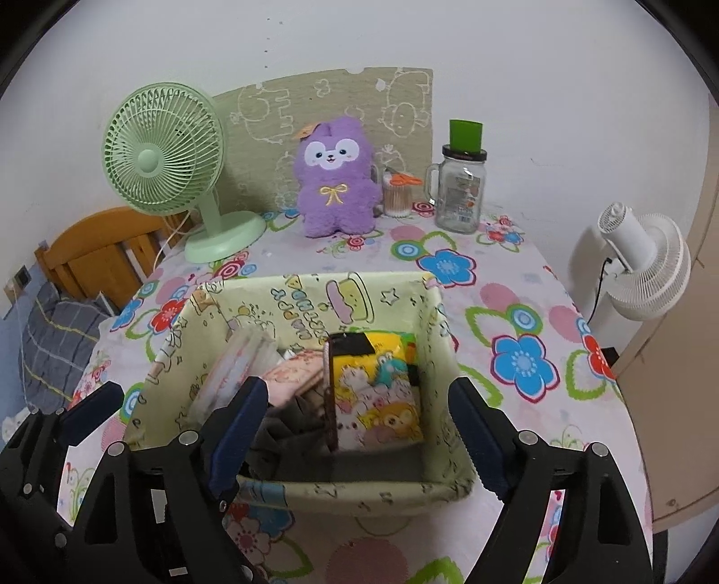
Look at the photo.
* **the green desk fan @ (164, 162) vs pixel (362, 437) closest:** pixel (362, 437)
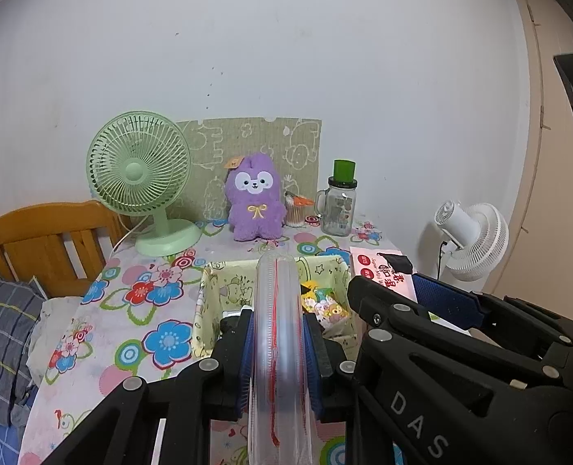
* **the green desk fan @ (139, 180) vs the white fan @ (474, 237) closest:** green desk fan
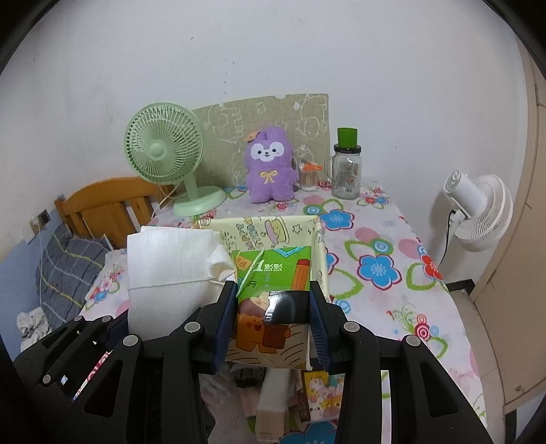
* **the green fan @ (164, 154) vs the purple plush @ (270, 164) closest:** green fan
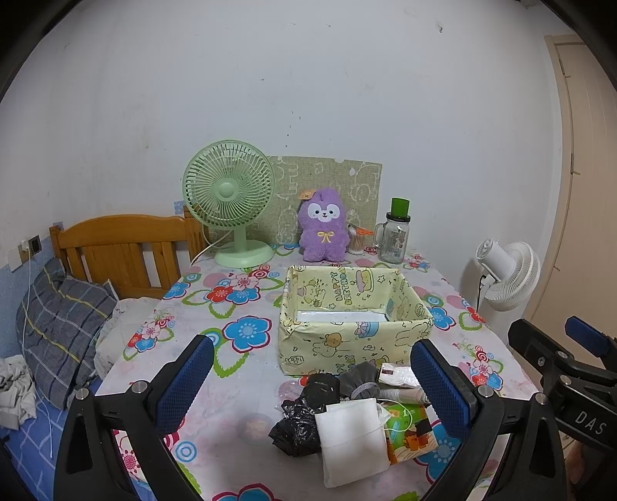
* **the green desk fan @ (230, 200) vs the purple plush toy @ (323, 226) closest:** green desk fan
